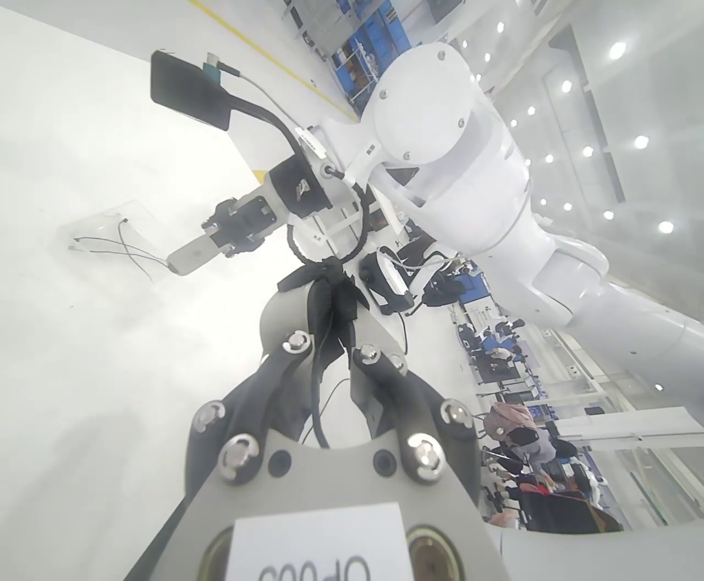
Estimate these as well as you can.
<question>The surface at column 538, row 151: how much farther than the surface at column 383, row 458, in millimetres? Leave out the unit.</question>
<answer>5506</answer>
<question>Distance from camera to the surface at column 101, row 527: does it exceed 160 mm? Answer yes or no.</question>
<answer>yes</answer>
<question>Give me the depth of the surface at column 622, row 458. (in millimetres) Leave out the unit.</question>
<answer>4366</answer>
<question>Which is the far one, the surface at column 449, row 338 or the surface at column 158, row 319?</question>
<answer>surface at column 449, row 338</answer>
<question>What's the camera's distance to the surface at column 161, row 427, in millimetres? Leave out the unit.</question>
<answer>279</answer>
